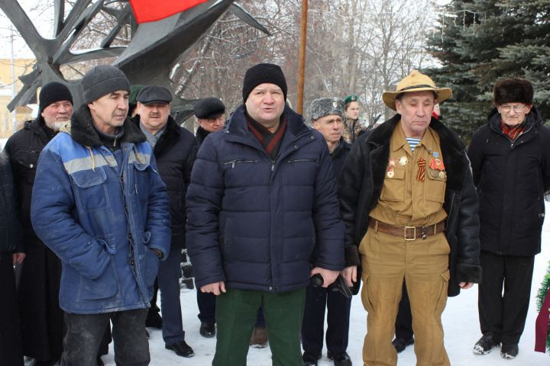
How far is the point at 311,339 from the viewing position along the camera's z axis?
358cm

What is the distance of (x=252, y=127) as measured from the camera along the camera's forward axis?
9.12 feet

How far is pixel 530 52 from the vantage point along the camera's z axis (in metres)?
10.1

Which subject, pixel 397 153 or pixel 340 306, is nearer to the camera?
pixel 397 153

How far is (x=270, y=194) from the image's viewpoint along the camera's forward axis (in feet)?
8.61

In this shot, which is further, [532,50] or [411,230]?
[532,50]

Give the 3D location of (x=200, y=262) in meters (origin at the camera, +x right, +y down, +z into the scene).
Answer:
(-0.38, 0.41, 2.62)

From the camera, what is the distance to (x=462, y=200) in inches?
120

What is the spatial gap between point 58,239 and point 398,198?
1.83m

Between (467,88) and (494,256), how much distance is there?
9.44 m

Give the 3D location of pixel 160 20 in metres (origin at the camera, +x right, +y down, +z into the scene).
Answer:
(-1.50, -2.13, 6.67)

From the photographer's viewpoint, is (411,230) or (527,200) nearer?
(411,230)

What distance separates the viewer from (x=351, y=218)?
3051 mm

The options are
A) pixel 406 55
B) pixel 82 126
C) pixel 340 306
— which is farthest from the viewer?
pixel 406 55

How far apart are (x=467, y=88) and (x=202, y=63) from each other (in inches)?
299

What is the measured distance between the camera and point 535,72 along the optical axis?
10.1 metres

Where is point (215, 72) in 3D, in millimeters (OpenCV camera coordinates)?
(-1846, -3398, 15633)

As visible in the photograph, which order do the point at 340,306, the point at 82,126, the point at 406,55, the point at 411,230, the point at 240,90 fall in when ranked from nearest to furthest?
the point at 82,126, the point at 411,230, the point at 340,306, the point at 240,90, the point at 406,55

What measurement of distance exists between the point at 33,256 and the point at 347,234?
205cm

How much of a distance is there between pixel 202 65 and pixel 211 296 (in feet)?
40.2

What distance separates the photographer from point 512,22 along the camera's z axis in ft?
35.8

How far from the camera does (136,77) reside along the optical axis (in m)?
6.60

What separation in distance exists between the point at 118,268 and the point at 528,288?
10.0 feet
